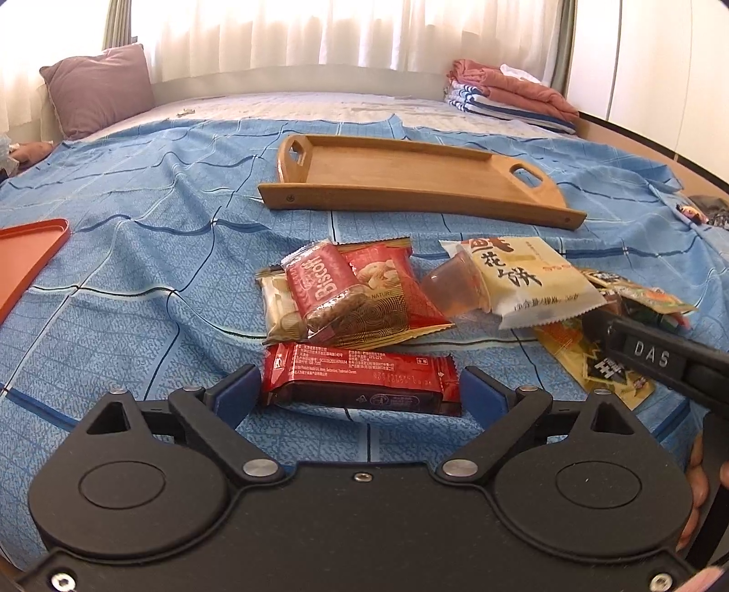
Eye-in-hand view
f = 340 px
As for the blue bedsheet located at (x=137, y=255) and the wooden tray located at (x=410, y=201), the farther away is the wooden tray.
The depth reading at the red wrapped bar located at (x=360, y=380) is 14.3 centimeters.
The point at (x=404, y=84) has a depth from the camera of 146.6 centimeters.
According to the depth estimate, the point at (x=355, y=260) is 19.8 centimeters from the camera.
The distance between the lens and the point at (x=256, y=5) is 113.2 centimeters.
